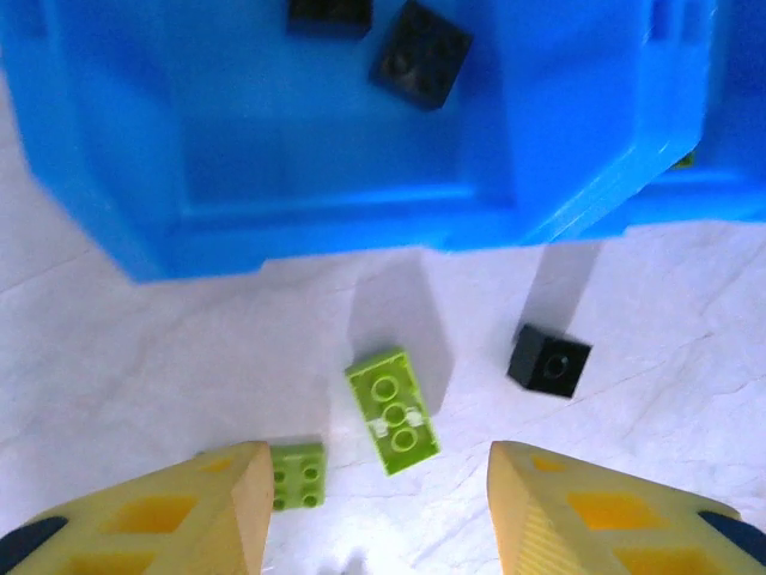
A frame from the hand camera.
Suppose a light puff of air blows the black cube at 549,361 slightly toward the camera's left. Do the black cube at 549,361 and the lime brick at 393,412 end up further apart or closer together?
closer together
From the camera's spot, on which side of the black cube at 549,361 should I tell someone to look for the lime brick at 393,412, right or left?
left
